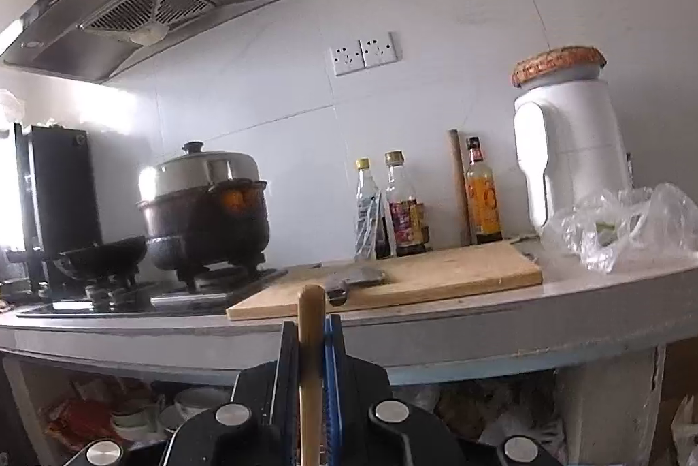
Operator: How long is the black pot seen at (x=196, y=227) in reality?
Robot: Around 25.1 cm long.
Operator: I'm wondering whether the black pot seen at (x=196, y=227) is less wide than 25 cm.
Robot: Yes
